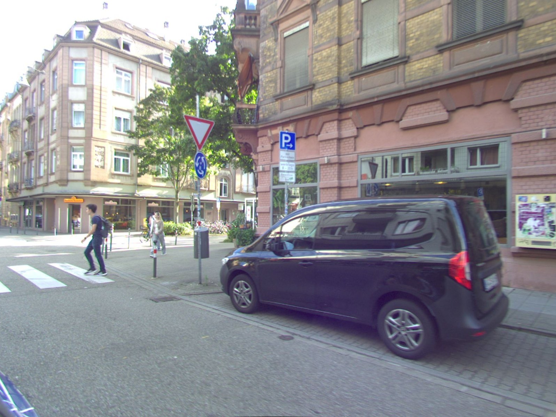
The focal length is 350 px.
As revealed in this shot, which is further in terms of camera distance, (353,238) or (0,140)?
(0,140)

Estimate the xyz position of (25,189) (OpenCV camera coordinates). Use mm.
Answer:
(-26921, -1957, 36612)

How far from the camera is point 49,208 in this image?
1230 inches

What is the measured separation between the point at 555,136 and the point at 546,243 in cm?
204

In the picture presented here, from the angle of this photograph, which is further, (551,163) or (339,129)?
(339,129)

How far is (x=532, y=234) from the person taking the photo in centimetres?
669

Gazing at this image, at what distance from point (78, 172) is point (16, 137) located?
19.5m

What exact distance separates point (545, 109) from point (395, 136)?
3.05m

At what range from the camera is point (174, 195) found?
34075 millimetres

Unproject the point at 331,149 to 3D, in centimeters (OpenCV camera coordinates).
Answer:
(157, -166, 1010)

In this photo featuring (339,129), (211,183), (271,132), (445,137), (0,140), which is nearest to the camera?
(445,137)

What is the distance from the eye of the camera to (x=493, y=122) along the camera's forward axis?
24.6ft

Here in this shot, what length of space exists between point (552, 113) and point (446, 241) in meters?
5.21

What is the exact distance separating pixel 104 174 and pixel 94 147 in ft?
7.67

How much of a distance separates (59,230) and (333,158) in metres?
26.9

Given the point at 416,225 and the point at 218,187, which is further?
the point at 218,187

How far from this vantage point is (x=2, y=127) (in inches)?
1893

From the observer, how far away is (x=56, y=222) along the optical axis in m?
28.6

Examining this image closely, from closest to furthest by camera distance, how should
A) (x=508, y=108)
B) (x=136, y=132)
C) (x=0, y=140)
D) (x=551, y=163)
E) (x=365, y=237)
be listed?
(x=365, y=237) < (x=551, y=163) < (x=508, y=108) < (x=136, y=132) < (x=0, y=140)

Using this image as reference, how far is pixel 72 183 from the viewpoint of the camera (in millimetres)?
28554

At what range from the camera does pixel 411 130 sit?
28.6 ft

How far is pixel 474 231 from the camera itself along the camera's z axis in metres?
3.64

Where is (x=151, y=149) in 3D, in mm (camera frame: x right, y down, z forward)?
(-9826, -4445, 26874)
